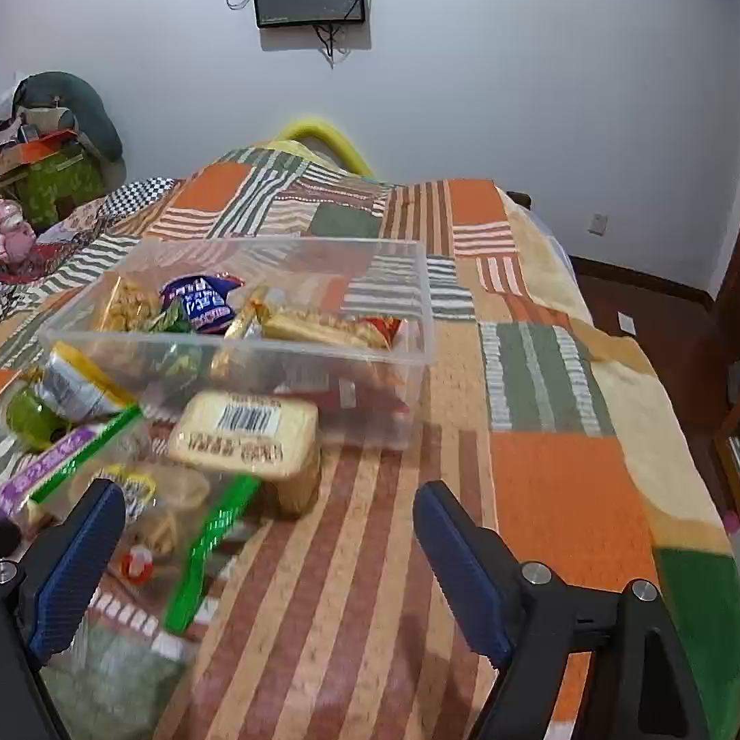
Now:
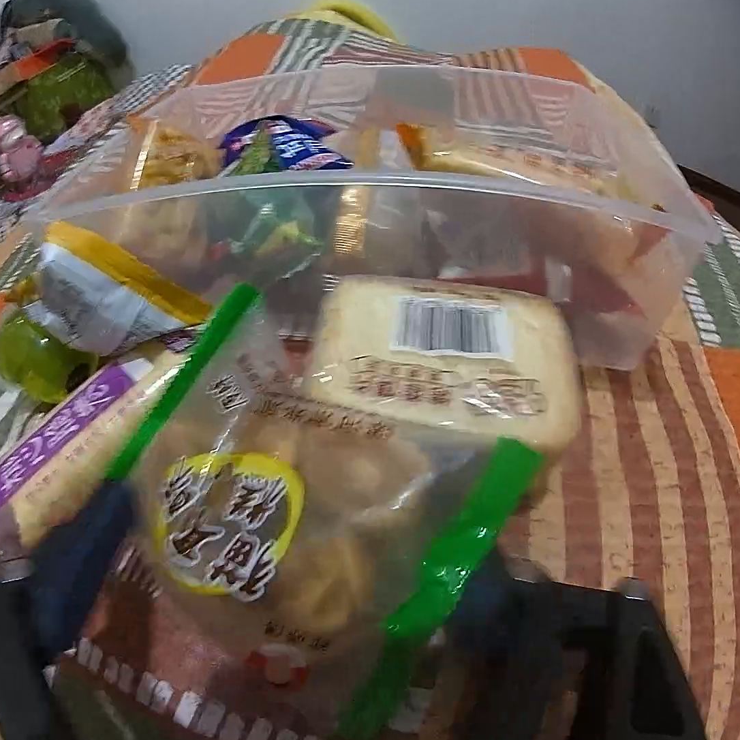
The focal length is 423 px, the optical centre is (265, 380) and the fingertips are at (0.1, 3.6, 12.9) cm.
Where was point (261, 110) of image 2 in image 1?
[202, 259]
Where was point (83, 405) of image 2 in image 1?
[65, 447]
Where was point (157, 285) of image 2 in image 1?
[109, 385]
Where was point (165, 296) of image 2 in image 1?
[113, 392]
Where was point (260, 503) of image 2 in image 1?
[132, 487]
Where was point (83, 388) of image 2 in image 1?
[65, 438]
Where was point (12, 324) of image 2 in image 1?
[21, 394]
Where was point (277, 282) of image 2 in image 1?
[177, 389]
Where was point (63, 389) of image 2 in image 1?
[48, 440]
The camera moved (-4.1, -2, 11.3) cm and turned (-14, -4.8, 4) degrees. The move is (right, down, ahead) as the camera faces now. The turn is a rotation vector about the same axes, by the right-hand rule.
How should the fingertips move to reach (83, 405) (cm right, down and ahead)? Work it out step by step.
Same point in image 1: (65, 447)
Lens distortion: too large to triangulate
Estimated depth ≈ 13.6 cm
Right of the camera ≈ -6.3 cm
Down from the camera ≈ 0.9 cm
Offset = (right, down, depth) - fingertips = (-6.3, 0.9, 13.6) - (0.1, 3.6, 12.9) = (-6.4, -2.7, 0.7) cm
Between the fingers? no
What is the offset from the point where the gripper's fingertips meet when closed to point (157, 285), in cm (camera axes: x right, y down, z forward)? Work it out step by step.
Same point in image 1: (109, 385)
Lens distortion: too large to triangulate
Estimated depth ≈ 13.8 cm
Right of the camera ≈ -3.7 cm
Down from the camera ≈ -3.2 cm
Offset = (right, down, depth) - fingertips = (-3.7, -3.2, 13.8) - (0.1, 3.6, 12.9) = (-3.8, -6.8, 0.9) cm
Between the fingers? no
